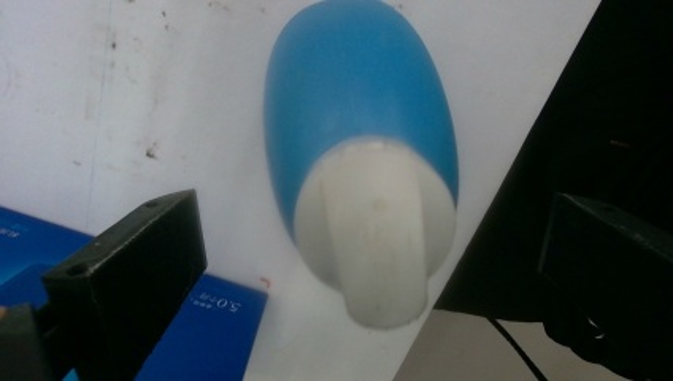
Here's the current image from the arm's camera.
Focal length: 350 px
At which pixel can you see the blue bottle, and how far away, in cm?
(361,135), 7.2 centimetres

Let me check the distance from the surface at (434,65) to the surface at (269,353).
Measured in 3D, the distance from the surface at (434,65) to the surface at (269,353) is 28.2 centimetres.

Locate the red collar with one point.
There isn't a red collar in this view.

